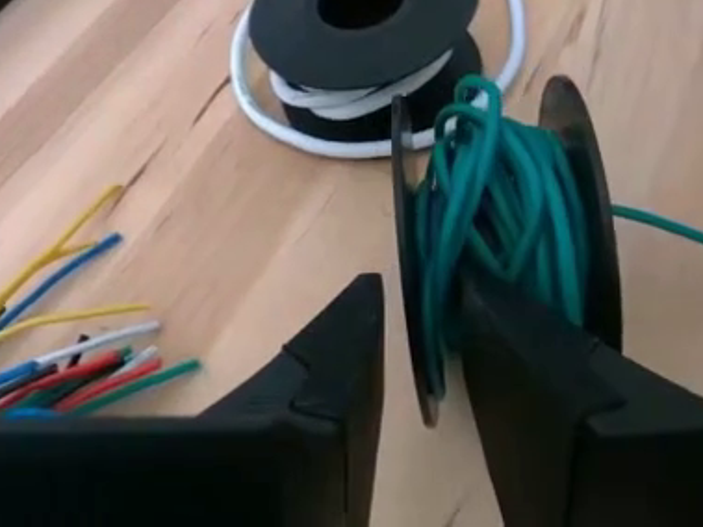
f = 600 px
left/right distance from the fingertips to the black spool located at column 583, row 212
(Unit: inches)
1.1 in to the right
